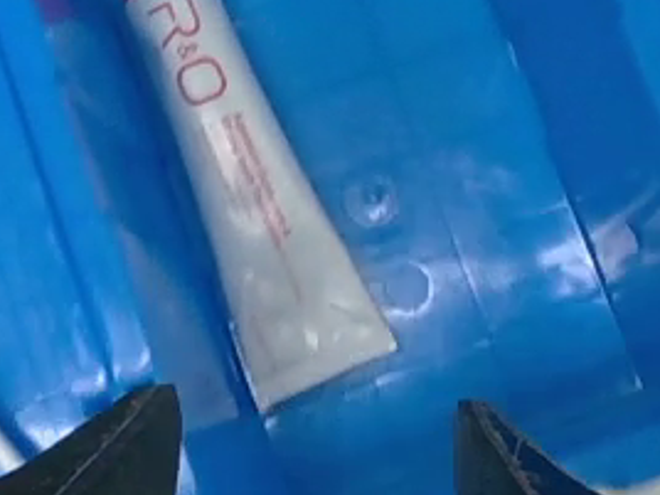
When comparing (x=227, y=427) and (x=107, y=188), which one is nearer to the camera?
(x=107, y=188)

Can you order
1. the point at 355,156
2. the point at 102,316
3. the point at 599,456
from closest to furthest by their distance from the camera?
the point at 102,316
the point at 599,456
the point at 355,156

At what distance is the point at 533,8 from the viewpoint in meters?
0.295

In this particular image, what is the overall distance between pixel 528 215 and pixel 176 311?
0.130 meters

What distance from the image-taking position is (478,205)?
1.080 ft

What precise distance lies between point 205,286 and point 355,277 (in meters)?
0.049

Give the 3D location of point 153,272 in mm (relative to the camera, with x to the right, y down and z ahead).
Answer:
(-46, 7, 253)

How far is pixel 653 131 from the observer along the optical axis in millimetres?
229

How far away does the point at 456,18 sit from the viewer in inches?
13.33

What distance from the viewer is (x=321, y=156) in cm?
33.5

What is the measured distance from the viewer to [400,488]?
0.989 ft

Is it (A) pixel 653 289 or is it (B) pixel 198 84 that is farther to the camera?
(B) pixel 198 84

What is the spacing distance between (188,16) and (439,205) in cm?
10.3

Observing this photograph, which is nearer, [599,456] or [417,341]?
[599,456]

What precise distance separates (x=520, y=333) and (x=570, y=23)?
106 millimetres

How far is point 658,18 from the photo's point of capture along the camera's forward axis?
0.735ft

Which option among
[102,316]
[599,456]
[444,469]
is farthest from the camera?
[444,469]

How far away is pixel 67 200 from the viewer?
0.748 ft

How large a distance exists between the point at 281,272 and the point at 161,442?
17.3 centimetres

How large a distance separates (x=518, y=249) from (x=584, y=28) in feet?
0.307

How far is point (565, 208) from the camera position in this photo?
327mm

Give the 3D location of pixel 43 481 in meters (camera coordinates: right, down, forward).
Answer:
(-0.030, 0.025, 0.102)

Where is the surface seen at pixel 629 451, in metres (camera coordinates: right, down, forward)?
(0.083, 0.057, 0.265)
